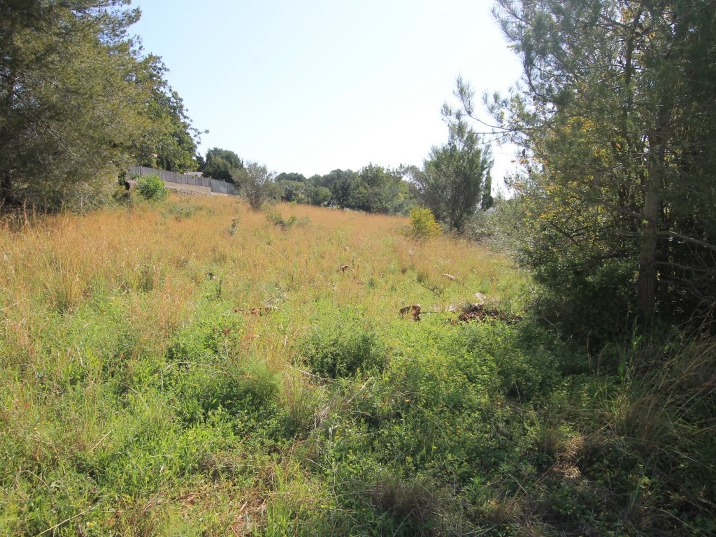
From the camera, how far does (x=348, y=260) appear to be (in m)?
8.24

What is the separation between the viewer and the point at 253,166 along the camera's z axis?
17.4 m

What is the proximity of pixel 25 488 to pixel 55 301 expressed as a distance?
266cm

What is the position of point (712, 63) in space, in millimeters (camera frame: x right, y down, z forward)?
(2640, -1526, 3008)

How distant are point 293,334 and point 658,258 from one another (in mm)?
3963

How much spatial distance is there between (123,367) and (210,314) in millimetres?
1195

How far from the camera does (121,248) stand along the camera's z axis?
5.69 m

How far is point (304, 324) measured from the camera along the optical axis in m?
4.17

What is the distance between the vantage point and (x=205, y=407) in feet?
9.16

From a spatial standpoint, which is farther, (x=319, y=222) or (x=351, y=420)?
(x=319, y=222)

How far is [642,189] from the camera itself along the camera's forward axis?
4055 millimetres

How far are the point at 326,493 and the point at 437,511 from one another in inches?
23.2

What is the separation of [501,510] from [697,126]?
3381 millimetres

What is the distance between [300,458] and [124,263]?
3.99 m

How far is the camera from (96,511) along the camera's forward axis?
1880 mm

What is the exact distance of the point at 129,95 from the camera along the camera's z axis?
9.21 m

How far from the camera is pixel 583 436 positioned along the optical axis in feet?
8.81

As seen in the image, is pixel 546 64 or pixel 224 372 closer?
pixel 224 372

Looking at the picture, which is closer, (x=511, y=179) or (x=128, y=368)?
(x=128, y=368)

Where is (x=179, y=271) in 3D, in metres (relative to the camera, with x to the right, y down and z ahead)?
(-2.65, 0.05, 5.83)

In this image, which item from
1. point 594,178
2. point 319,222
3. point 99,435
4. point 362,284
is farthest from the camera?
point 319,222

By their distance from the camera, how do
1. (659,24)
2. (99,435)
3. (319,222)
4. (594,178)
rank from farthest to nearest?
1. (319,222)
2. (594,178)
3. (659,24)
4. (99,435)

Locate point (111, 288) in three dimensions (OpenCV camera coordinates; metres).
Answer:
(-2.91, 0.24, 4.63)
